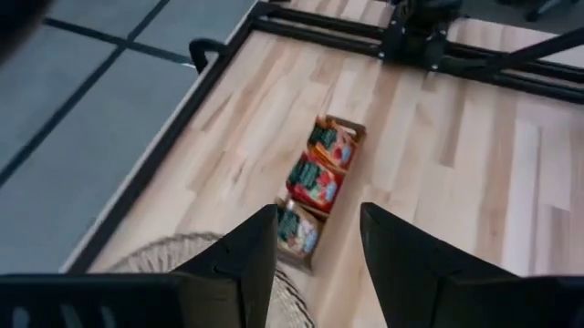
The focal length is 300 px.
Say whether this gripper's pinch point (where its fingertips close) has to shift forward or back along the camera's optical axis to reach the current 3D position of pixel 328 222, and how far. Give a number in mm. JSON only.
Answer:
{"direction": "forward", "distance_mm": 316}

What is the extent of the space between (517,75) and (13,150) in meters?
2.26

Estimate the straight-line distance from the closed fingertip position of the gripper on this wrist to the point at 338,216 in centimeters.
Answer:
38.0

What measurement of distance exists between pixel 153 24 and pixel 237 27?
178.9 cm

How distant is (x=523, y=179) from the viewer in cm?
48.9

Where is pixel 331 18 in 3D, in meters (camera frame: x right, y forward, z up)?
(0.088, 0.679, 0.342)

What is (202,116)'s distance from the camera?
1.942 feet

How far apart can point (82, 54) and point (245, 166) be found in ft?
6.92

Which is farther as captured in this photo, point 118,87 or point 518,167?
point 118,87

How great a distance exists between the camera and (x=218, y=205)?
0.50m

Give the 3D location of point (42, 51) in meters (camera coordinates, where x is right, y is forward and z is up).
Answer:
(-1.719, 2.004, 0.791)

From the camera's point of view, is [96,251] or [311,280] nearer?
[311,280]

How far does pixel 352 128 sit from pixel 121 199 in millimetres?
408

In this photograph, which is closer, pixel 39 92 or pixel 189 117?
pixel 189 117

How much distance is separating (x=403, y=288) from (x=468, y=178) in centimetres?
50.1

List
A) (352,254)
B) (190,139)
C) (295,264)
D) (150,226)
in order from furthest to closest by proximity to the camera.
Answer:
(190,139)
(150,226)
(352,254)
(295,264)

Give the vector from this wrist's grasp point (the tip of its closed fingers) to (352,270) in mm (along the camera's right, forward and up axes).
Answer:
(78, 330, -135)

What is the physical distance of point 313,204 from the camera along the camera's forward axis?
0.44 m

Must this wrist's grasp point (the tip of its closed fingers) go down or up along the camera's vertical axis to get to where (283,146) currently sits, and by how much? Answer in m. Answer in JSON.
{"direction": "up", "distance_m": 0.057}

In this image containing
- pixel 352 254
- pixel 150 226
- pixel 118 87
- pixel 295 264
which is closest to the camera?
pixel 295 264

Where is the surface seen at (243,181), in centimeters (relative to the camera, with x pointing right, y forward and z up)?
(-8.8, 51.9, -2.6)

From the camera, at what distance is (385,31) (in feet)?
2.09

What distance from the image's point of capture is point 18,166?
1580 millimetres

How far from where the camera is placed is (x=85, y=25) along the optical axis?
6.950 feet

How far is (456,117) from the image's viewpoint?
556mm

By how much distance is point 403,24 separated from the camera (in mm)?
584

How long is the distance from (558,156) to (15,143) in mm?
2330
